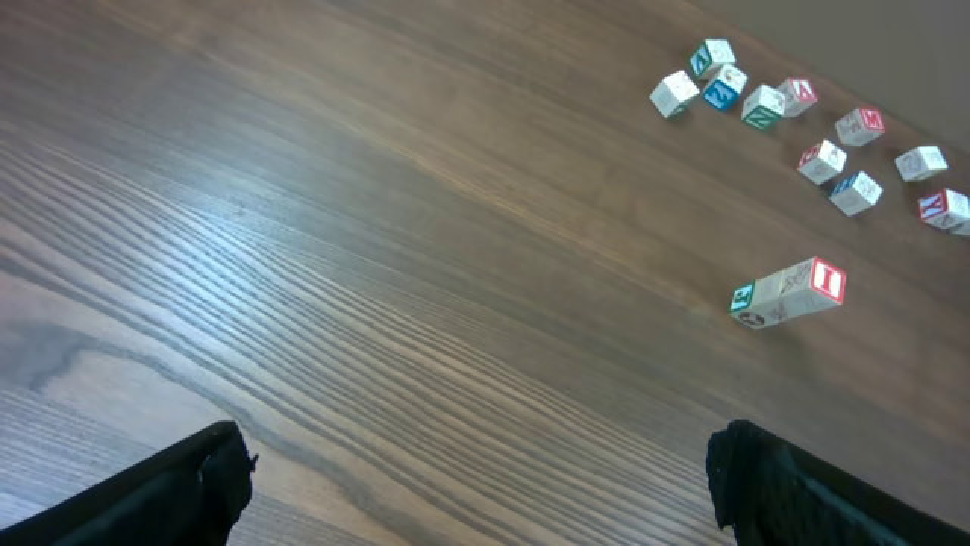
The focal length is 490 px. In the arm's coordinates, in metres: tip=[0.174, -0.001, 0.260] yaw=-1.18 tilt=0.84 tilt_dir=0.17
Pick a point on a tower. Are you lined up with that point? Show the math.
Tower: pixel (790, 291)
Going straight down, the gripper lands at: (392, 452)
Gap right in the picture ~ 0.294 m
Gap up in the picture ~ 0.121 m
Picture right, in the arm's axes = (cos(yaw), sin(yaw)) = (cos(-1.18), sin(-1.18)) = (0.381, -0.925)
Picture up, in the arm's axes = (-sin(yaw), cos(yaw)) = (0.925, 0.381)
Move = gap right * picture right + gap up * picture up = 0.294 * (0.381, -0.925) + 0.121 * (0.925, 0.381) = (0.224, -0.226) m
Target = tip + move = (0.174, -0.001) + (0.224, -0.226) = (0.398, -0.227) m
Length of the move = sqrt(0.224**2 + (-0.226)**2) = 0.318 m
Lined up (within 0.02 m)? 0.318 >= 0.02, so no
